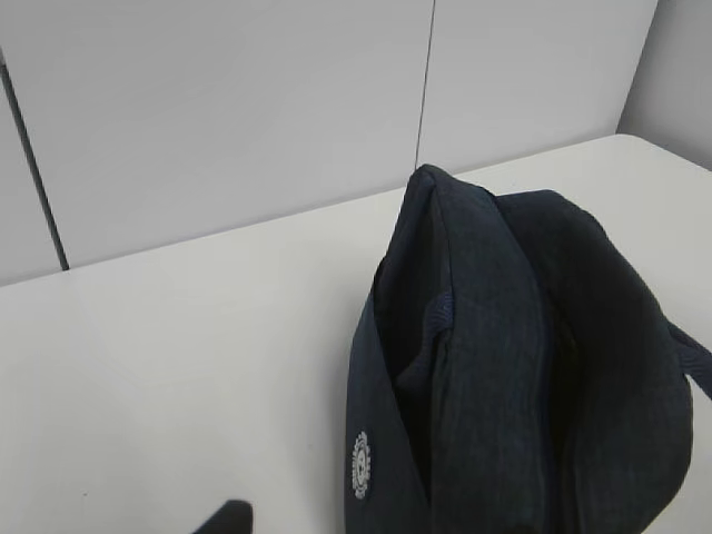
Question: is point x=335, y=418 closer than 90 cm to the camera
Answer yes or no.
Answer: Yes

